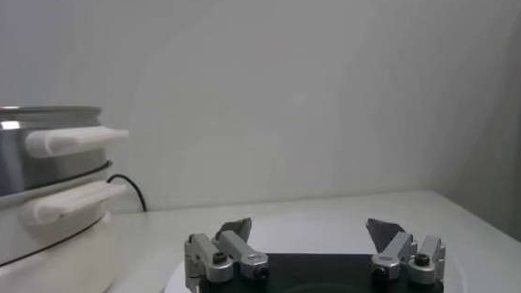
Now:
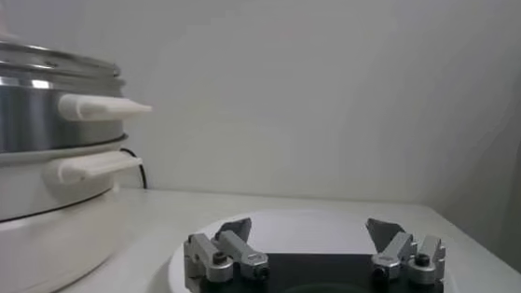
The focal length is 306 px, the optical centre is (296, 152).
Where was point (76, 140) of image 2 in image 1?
[55, 176]
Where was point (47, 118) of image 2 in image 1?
[15, 160]
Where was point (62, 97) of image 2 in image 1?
[29, 136]
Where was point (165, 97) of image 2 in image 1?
[152, 116]
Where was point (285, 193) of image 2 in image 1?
[286, 196]
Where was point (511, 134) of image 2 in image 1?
[508, 106]
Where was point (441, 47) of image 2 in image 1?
[424, 26]
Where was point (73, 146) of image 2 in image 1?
[49, 184]
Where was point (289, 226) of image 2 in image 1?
[290, 231]
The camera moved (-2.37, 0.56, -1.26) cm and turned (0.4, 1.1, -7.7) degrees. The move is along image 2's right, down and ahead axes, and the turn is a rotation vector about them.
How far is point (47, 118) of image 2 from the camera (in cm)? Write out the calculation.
Match in image 1: (15, 160)
Lens distortion: small
Corrected for the turn = (15, 160) rotated by (-0.4, -1.1, 7.7) degrees = (5, 123)
Disparity in x = 5 - 47 = -42 px
Pixels from centre = 5 - 296 = -291 px
Depth = (focal length × move right - pixels from centre × move ahead) / disparity = (306 × (-2.37) - (-291) × (-1.26)) / (-42) = (-725.22 - 366.66) / (-42) = -1091.88 / (-42) = 26.0 cm
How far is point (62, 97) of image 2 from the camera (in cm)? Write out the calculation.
Match in image 1: (29, 136)
Lens distortion: small
Corrected for the turn = (29, 136) rotated by (-0.4, -1.1, 7.7) degrees = (23, 101)
Disparity in x = 23 - 62 = -39 px
Pixels from centre = 23 - 296 = -273 px
Depth = (focal length × move right - pixels from centre × move ahead) / disparity = (306 × (-2.37) - (-273) × (-1.26)) / (-39) = (-725.22 - 343.98) / (-39) = -1069.2 / (-39) = 27.4 cm
